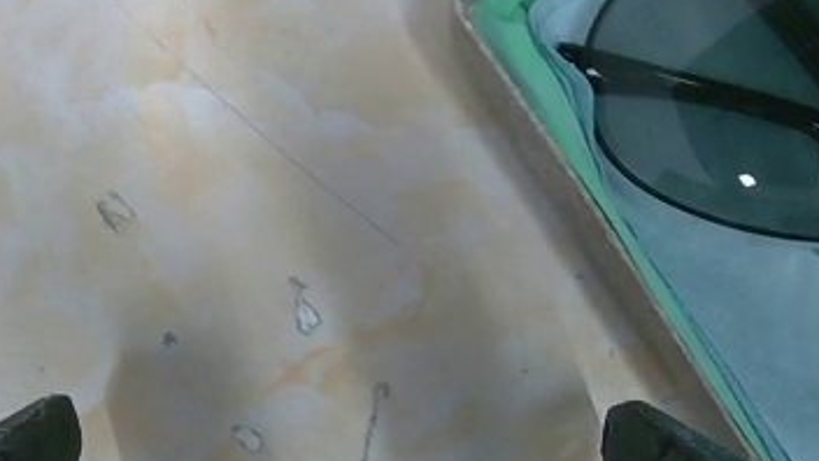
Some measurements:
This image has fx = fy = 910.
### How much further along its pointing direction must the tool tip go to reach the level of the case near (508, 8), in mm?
roughly 59 millimetres

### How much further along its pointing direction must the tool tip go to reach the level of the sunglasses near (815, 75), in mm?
roughly 40 millimetres

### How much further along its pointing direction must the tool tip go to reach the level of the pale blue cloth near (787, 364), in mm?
roughly 9 millimetres

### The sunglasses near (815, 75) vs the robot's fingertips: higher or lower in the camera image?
higher

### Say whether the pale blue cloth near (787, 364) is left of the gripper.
no

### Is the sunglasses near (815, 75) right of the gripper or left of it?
right

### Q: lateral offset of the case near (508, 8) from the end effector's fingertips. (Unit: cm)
2.8 centimetres to the right

